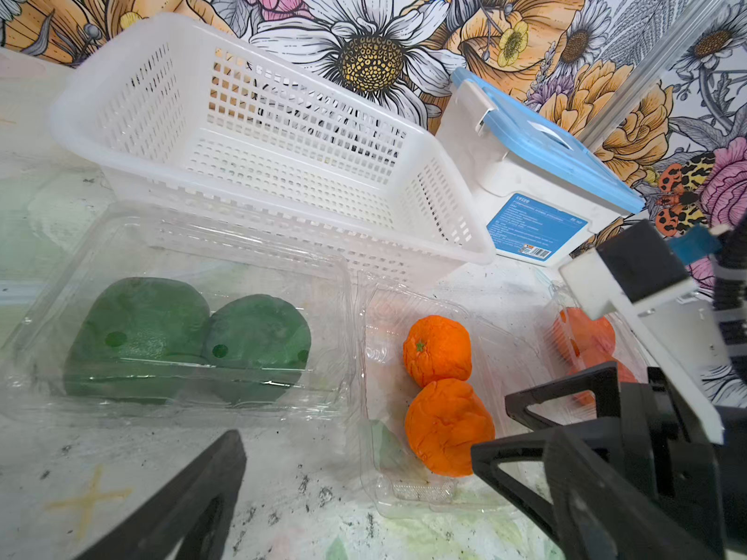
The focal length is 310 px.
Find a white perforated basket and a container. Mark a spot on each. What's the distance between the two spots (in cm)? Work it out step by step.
White perforated basket: pixel (205, 123), depth ≈ 38.2 cm
Container: pixel (547, 195), depth ≈ 45.8 cm
Difference across the image ≈ 45.6 cm
Depth difference = 45.8 - 38.2 = 7.6 cm
Straight-line distance = sqrt(difference across the image^2 + depth difference^2) = sqrt(45.6^2 + 7.6^2) = 46.2 cm
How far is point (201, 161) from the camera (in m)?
0.351
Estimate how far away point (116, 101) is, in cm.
22.9
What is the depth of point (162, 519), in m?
0.064
